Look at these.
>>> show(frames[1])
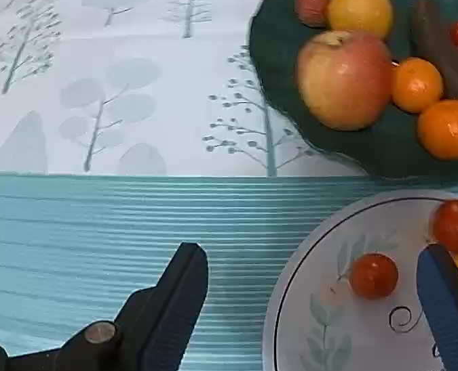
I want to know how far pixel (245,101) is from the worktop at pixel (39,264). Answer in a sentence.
As the crow flies, pixel (245,101) to the worktop at pixel (39,264) is 18.4 cm.
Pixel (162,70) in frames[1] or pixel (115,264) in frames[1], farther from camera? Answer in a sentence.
In terms of distance to the camera, between pixel (162,70) in frames[1] and pixel (115,264) in frames[1] the larger belongs to pixel (162,70) in frames[1].
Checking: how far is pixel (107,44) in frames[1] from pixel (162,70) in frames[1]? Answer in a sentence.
The distance from pixel (107,44) in frames[1] to pixel (162,70) in frames[1] is 6.4 cm.
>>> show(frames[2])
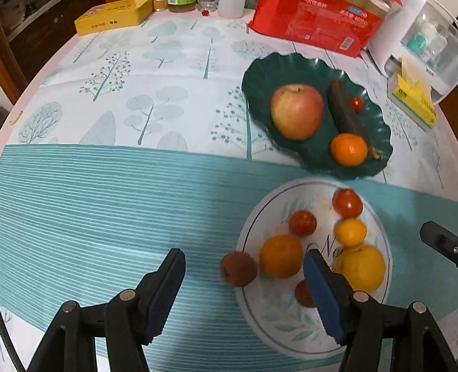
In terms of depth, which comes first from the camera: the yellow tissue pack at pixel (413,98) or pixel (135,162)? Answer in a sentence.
In the depth comparison of the yellow tissue pack at pixel (413,98) and pixel (135,162), the closer one is pixel (135,162).
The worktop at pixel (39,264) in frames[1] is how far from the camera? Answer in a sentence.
The camera's distance to the worktop at pixel (39,264) in frames[1] comes out to 24.8 cm.
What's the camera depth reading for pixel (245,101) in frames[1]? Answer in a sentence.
Pixel (245,101) in frames[1] lies at roughly 30.0 cm from the camera.
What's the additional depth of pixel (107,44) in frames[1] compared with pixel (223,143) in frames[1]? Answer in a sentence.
The front-to-back separation from pixel (223,143) in frames[1] back to pixel (107,44) in frames[1] is 5.2 cm.
